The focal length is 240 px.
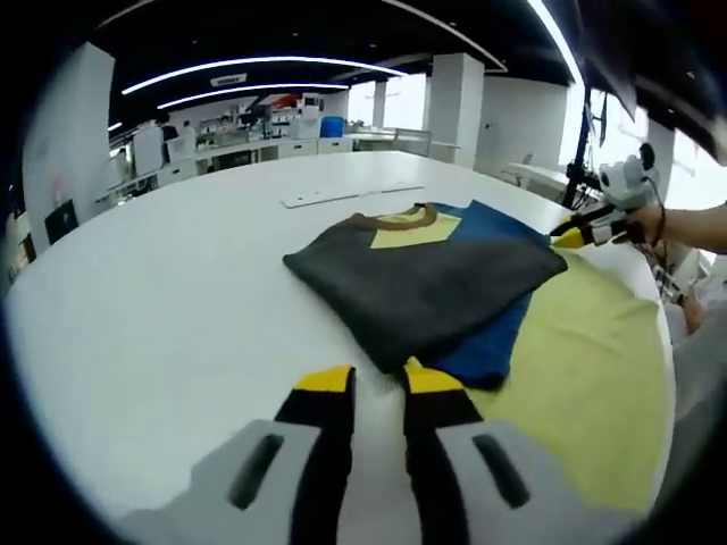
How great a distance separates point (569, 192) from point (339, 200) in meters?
0.920

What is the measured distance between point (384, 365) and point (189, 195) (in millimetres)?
628

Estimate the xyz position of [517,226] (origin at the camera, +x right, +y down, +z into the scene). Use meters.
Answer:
(0.219, -0.065, 0.319)

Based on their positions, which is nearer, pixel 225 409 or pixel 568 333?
pixel 225 409

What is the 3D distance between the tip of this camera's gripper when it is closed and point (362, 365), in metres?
0.017

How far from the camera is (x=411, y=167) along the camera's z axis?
0.715 metres

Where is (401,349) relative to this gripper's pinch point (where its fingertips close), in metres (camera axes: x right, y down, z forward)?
(0.018, -0.004, 0.010)

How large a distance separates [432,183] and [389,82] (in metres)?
6.756

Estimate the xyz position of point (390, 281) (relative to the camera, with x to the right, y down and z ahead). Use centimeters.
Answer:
(1.3, 1.0, 19.8)

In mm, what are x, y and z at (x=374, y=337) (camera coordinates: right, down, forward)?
(0, 43, 145)

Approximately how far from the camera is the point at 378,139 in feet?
8.860

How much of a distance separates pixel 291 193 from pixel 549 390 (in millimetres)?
475

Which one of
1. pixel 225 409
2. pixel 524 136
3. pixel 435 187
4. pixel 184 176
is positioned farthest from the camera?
pixel 524 136

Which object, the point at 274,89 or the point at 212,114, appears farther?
the point at 274,89

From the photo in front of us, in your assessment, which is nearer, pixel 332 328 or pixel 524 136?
pixel 332 328

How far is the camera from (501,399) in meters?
0.114

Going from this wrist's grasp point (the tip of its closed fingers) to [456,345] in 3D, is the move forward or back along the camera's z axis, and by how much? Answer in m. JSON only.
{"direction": "forward", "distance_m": 0.020}

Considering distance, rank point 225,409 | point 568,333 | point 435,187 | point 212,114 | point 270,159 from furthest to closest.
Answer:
point 212,114 > point 270,159 > point 435,187 > point 568,333 > point 225,409

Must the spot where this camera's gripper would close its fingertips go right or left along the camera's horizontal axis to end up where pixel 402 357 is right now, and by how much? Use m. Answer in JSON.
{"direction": "right", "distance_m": 0.019}

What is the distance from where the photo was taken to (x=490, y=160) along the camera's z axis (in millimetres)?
4380

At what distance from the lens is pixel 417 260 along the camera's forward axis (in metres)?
0.230

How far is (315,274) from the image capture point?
0.674 feet

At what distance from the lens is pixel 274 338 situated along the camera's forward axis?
0.149 metres

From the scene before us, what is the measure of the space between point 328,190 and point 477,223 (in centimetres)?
28.1

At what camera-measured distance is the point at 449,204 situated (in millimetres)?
410

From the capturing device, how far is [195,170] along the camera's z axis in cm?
149.3

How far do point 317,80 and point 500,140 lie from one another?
5329 mm
